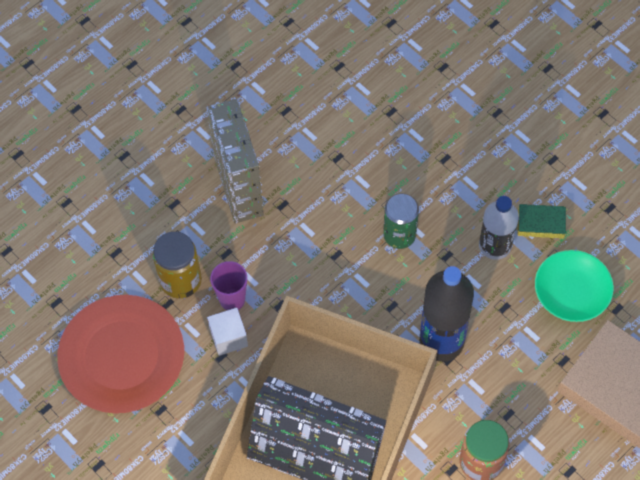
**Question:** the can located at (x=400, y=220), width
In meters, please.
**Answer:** It measures about 0.07 metres.

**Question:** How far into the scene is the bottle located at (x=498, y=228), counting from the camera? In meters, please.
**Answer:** I'd estimate 2.90 metres.

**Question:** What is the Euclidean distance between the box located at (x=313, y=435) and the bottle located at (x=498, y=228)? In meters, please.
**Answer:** Close to 0.54 metres.

